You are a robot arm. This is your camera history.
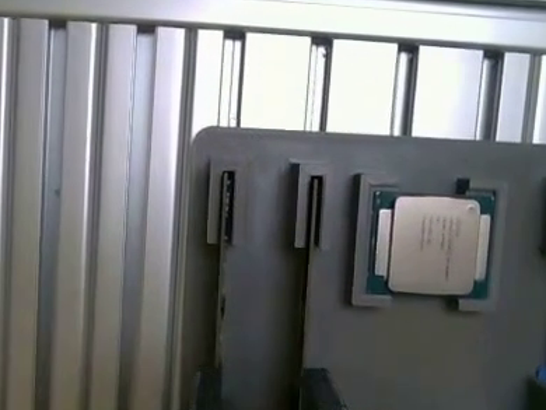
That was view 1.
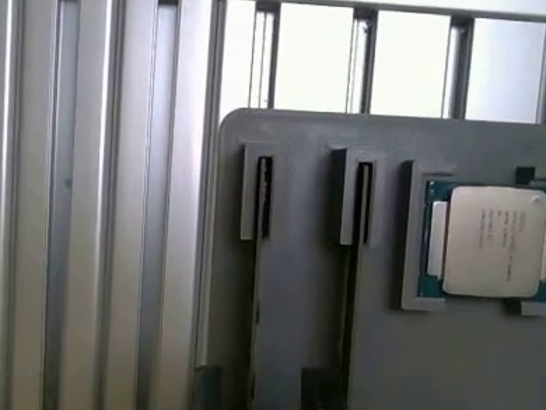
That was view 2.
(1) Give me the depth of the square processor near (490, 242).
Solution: approximately 21.6 centimeters
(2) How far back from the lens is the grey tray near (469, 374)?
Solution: approximately 23.2 centimeters
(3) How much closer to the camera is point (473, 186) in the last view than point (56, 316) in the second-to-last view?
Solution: 3.3 centimeters
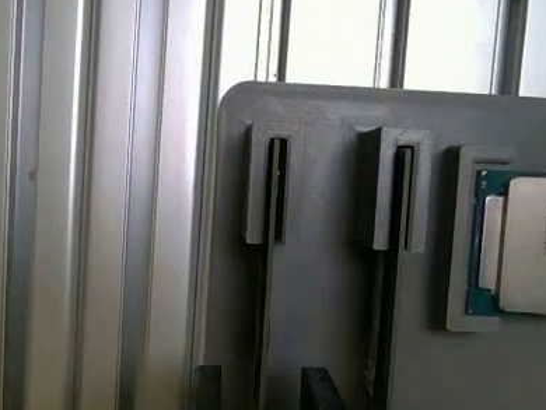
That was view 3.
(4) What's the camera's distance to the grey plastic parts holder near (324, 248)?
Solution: approximately 18.0 centimeters
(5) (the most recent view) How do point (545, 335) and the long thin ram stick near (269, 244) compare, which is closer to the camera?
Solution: the long thin ram stick near (269, 244)
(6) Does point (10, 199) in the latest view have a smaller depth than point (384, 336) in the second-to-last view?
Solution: yes
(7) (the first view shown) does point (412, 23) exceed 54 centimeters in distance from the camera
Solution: no
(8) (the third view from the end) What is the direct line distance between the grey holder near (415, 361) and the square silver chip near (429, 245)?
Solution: approximately 5.7 centimeters
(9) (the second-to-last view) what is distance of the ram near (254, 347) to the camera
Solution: approximately 21.6 centimeters
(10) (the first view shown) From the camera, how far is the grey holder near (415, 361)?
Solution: approximately 25.8 centimeters
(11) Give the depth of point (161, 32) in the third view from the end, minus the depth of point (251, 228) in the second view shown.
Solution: 5.0 centimeters
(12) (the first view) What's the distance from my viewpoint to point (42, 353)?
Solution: approximately 24.8 centimeters
